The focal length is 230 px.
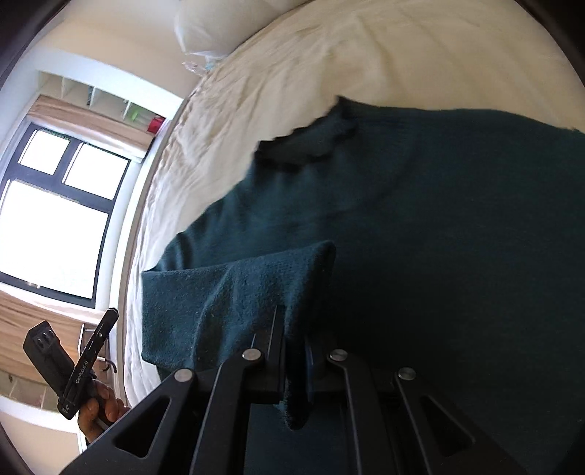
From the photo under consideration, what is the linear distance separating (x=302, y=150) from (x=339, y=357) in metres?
0.143

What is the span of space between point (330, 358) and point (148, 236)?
0.477m

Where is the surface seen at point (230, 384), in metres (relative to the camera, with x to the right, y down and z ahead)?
(-0.020, 0.041, 0.060)

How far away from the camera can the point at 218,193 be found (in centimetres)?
23.0

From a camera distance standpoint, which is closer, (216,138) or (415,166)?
(415,166)

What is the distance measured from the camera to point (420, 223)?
96mm

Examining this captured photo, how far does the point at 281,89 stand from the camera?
0.216 metres

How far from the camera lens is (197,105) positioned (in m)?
0.527

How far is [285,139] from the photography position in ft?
0.576

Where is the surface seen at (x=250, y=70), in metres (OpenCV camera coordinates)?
(-0.086, -0.368, 0.333)

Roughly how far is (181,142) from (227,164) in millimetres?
361

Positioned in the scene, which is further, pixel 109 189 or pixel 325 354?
pixel 109 189

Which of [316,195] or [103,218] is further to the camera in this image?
[103,218]

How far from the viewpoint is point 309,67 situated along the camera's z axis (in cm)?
19.6

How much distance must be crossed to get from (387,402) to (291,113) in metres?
0.226

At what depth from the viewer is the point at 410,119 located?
0.105 metres

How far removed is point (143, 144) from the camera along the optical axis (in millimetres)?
1597

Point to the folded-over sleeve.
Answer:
(234, 299)
